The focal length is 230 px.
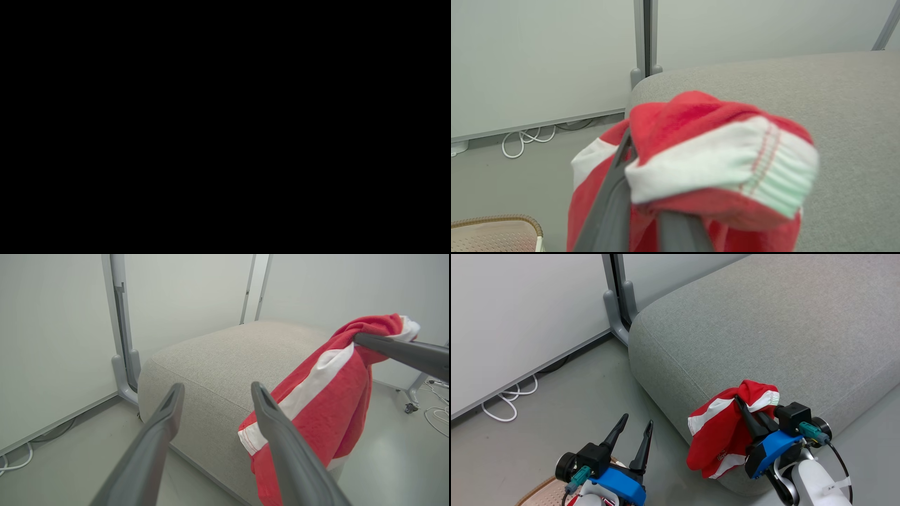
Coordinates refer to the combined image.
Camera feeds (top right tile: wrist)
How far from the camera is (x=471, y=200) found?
61.4 centimetres

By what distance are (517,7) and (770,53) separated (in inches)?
35.39

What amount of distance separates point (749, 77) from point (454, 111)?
89.3cm

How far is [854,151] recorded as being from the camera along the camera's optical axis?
13.01 inches

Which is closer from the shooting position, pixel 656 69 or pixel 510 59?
pixel 510 59

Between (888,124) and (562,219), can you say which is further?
(562,219)

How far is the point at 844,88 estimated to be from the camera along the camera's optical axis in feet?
1.512

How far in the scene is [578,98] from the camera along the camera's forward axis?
0.799 meters

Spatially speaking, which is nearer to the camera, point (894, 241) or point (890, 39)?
point (894, 241)

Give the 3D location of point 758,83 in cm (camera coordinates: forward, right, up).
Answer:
(47.0, 16.0, 8.3)

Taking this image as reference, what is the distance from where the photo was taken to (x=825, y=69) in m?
0.540

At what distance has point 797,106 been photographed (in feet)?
1.339

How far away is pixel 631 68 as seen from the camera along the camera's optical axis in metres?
0.804

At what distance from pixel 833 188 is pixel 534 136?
0.925m

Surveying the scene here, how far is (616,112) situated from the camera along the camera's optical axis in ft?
2.942

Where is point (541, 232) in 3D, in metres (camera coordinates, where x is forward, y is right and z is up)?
(0.413, -0.256, -0.206)

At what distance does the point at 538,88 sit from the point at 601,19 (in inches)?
12.41
